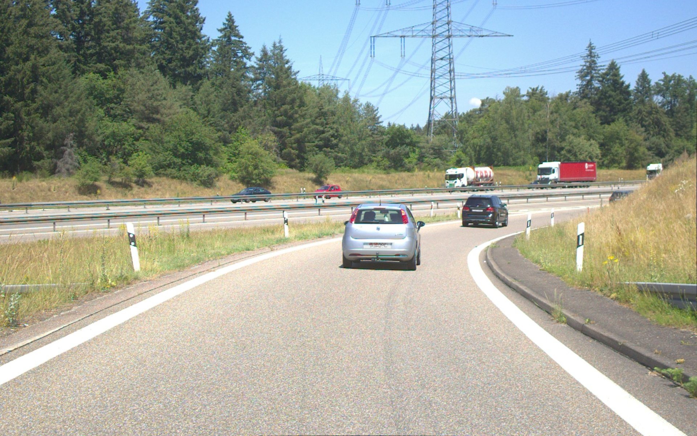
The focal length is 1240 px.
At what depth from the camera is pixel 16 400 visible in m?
9.51

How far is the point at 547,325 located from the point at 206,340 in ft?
15.7

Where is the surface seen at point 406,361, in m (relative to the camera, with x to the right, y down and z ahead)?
(0.59, 1.44, 12.21)

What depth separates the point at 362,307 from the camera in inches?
713

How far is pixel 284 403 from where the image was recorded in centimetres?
956

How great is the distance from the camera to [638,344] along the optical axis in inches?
511

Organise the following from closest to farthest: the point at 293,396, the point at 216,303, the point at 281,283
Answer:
the point at 293,396 < the point at 216,303 < the point at 281,283

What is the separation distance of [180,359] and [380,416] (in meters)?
3.49

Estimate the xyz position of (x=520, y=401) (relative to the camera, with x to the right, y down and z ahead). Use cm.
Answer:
(139, 149, 994)

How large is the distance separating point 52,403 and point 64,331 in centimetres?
498

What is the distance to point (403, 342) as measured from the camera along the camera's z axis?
45.3ft

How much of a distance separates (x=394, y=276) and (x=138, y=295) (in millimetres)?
7443

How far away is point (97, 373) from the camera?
1093 centimetres

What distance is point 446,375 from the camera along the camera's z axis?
11.2 m

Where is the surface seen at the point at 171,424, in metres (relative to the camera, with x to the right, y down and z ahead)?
(-1.22, 1.46, 8.66)

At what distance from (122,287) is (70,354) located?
860 centimetres

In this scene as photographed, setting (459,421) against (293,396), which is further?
(293,396)

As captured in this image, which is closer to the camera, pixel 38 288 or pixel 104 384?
pixel 104 384

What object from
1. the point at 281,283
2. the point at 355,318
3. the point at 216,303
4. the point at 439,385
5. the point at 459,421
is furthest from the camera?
the point at 281,283

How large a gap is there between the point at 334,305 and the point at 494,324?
3123 mm

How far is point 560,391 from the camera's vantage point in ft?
34.0

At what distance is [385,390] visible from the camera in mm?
10318
